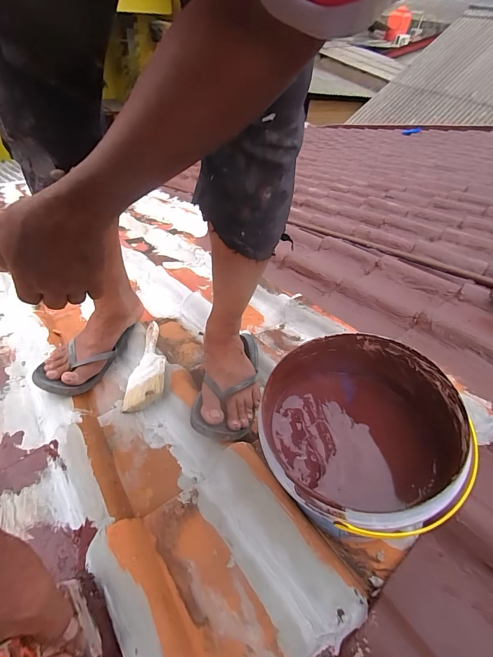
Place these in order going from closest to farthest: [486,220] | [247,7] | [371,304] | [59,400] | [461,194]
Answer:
1. [247,7]
2. [59,400]
3. [371,304]
4. [486,220]
5. [461,194]

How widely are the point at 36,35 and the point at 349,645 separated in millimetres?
702

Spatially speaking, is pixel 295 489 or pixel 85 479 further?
pixel 85 479

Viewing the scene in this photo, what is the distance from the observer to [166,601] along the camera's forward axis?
0.360 m

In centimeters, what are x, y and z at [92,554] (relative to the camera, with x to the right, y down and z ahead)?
(-18.4, 26.9, 38.9)

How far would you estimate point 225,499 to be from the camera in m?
0.456

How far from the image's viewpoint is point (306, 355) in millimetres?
414

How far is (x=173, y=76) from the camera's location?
259 mm

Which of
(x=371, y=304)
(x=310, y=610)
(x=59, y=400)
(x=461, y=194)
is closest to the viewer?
(x=310, y=610)

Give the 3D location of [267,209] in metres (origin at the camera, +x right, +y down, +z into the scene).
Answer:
(0.026, -0.153, 0.420)

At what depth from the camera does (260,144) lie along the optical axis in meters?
0.353

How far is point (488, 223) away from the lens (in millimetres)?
1262

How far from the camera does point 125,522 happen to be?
0.421 m

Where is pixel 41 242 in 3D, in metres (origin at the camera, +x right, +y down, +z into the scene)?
(-0.193, -0.081, 0.307)

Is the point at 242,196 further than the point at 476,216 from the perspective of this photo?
No

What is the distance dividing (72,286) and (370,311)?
2.266 ft

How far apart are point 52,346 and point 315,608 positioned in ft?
2.399

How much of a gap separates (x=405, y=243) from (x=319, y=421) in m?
0.977

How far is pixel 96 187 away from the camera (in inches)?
11.60

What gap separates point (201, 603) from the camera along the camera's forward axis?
1.217 ft

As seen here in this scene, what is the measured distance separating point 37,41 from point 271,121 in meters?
0.275

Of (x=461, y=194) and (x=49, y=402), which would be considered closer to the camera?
(x=49, y=402)

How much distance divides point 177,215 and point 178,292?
2.519 ft
